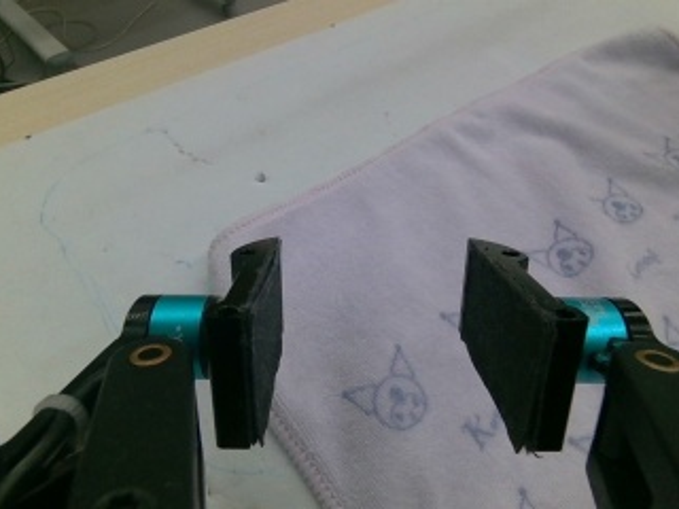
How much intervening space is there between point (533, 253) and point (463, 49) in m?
0.169

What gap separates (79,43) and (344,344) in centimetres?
155.5

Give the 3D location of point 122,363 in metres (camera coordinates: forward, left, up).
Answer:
(0.065, 0.031, -0.016)

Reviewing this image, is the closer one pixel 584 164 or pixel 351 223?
pixel 351 223

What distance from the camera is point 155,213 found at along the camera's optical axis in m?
0.207

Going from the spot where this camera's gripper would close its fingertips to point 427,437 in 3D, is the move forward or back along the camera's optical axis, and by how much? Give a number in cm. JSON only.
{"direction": "forward", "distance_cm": 4.5}

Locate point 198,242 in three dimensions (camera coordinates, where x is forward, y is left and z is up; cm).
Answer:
(19.9, 6.1, 0.5)

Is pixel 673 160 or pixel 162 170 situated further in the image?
pixel 673 160

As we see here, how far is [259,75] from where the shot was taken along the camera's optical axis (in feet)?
0.899

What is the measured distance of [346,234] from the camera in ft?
0.679

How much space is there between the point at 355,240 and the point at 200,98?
0.129 meters

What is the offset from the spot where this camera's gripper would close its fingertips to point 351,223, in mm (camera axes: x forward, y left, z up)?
(97, 2, 22)

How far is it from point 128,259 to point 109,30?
4.980ft

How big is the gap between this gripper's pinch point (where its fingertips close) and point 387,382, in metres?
0.068

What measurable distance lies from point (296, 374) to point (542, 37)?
298 millimetres

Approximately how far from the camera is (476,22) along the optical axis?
1.086 ft

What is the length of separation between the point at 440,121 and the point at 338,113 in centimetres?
5.7

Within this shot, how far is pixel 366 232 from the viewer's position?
208 mm

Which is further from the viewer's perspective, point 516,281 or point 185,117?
point 185,117

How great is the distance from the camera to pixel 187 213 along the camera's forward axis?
0.208 metres

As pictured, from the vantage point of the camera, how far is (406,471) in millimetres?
152

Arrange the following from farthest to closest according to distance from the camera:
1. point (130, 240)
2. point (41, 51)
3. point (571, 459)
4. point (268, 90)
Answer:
1. point (41, 51)
2. point (268, 90)
3. point (130, 240)
4. point (571, 459)

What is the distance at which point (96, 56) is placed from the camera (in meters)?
1.315

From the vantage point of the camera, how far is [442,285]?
0.195 m

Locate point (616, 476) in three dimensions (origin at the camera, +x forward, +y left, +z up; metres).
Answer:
(0.068, -0.041, -0.033)

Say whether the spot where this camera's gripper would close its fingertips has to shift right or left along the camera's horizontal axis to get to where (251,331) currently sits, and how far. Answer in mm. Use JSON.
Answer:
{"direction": "left", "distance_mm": 21}

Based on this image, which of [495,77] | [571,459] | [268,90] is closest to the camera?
[571,459]
